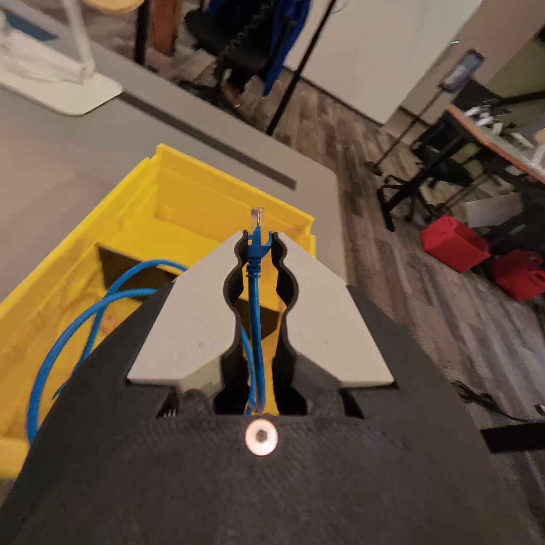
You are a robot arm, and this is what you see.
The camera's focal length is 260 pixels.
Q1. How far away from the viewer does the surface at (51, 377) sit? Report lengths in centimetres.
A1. 21.2 centimetres

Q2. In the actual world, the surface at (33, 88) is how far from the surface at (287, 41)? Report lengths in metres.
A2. 1.924 metres

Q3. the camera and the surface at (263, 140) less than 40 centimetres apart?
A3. No

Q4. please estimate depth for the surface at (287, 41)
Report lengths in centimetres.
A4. 170.8 centimetres

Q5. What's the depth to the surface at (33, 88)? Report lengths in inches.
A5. 14.9 inches

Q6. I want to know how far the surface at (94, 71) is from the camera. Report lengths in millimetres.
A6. 439 millimetres

